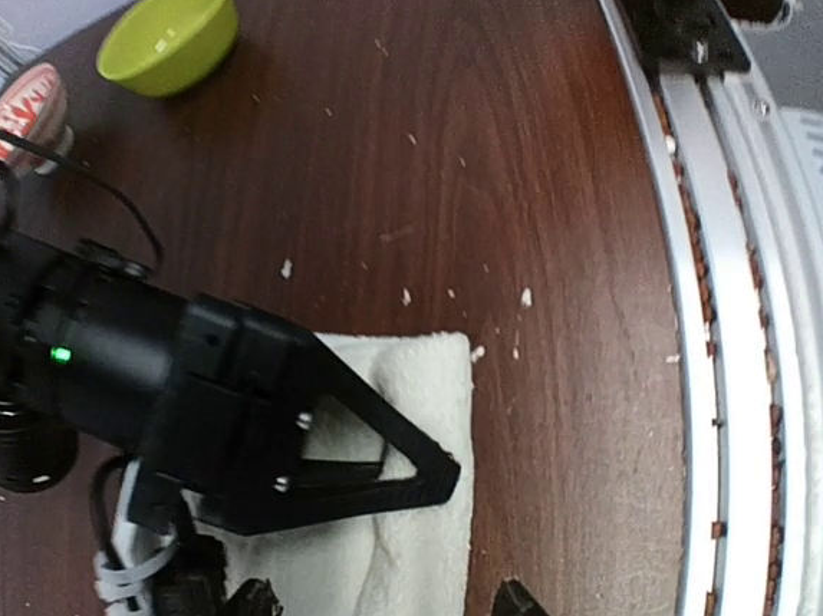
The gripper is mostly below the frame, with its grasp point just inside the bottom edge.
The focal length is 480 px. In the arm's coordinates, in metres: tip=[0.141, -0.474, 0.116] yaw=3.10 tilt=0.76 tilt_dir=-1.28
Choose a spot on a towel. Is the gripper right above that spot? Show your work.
Towel: pixel (374, 582)
Going straight down, the gripper lands at: (450, 554)
Offset right in the image ~ -0.031 m
Offset up in the image ~ -0.013 m
Image right, in the arm's axes = (cos(yaw), sin(yaw)) = (cos(3.10), sin(3.10)) = (-0.999, 0.042)
Image up, in the arm's axes = (-sin(yaw), cos(yaw)) = (-0.042, -0.999)
Move = offset right * image right + offset up * image up = -0.031 * (-0.999, 0.042) + (-0.013) * (-0.042, -0.999) = (0.032, 0.012) m
Goal = tip + move = (0.141, -0.474) + (0.032, 0.012) = (0.173, -0.462) m
Length of the move = sqrt(0.032**2 + 0.012**2) = 0.034 m
Lined up (within 0.02 m)? 0.034 >= 0.02, so no
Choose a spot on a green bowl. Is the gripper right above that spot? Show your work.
Green bowl: pixel (170, 25)
Going straight down, the gripper lands at: (450, 554)
Offset right in the image ~ -0.194 m
Offset up in the image ~ 0.363 m
Image right, in the arm's axes = (cos(yaw), sin(yaw)) = (cos(3.10), sin(3.10)) = (-0.999, 0.042)
Image up, in the arm's axes = (-sin(yaw), cos(yaw)) = (-0.042, -0.999)
Move = offset right * image right + offset up * image up = -0.194 * (-0.999, 0.042) + 0.363 * (-0.042, -0.999) = (0.179, -0.371) m
Goal = tip + move = (0.141, -0.474) + (0.179, -0.371) = (0.320, -0.845) m
Length of the move = sqrt(0.179**2 + (-0.371)**2) = 0.412 m
Lined up (within 0.02 m)? 0.412 >= 0.02, so no
